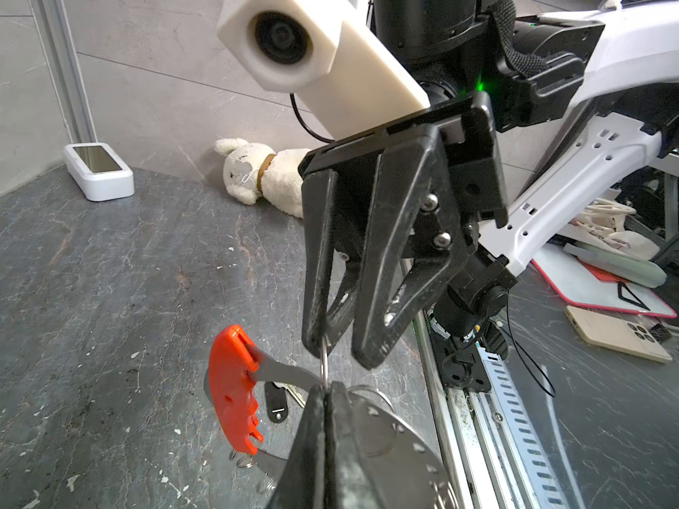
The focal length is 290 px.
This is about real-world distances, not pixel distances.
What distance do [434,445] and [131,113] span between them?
78.7 centimetres

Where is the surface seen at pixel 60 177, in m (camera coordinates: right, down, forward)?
(-0.533, -0.136, 0.513)

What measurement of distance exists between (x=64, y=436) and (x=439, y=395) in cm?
40.5

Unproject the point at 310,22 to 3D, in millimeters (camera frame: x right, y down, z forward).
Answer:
(-10, -71, 90)

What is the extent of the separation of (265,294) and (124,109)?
0.516 metres

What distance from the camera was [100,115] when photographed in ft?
1.935

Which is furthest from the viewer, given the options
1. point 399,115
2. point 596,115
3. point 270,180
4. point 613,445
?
point 270,180

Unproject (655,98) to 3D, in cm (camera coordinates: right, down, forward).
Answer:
(32.5, -15.1, 30.0)

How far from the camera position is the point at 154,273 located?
0.412 meters

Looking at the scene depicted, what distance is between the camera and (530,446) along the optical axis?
370 mm

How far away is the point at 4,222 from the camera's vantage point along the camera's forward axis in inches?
16.09

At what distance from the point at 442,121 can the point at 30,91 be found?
73.3 centimetres

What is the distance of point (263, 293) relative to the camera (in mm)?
437

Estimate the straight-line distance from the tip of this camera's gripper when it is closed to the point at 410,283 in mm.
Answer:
62

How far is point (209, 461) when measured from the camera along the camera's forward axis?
10.86 inches

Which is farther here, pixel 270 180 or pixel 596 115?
pixel 270 180

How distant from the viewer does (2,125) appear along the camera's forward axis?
1.464ft

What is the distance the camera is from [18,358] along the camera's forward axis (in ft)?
0.955

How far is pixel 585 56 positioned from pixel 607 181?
0.619ft

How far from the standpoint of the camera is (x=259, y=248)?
510 millimetres

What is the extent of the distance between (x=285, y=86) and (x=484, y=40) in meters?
0.142

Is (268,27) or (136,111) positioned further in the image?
(136,111)

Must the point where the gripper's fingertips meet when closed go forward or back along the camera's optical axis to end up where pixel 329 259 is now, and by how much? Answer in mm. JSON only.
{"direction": "forward", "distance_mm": 28}

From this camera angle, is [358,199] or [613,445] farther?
[613,445]

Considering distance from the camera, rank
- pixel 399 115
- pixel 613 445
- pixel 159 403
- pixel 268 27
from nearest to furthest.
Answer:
pixel 268 27 < pixel 399 115 < pixel 159 403 < pixel 613 445

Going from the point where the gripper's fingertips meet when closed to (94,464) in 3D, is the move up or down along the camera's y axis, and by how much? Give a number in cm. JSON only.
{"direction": "down", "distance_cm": 12.7}

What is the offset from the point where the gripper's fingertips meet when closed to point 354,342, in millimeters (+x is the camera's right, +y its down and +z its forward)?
(10, -19, 2)
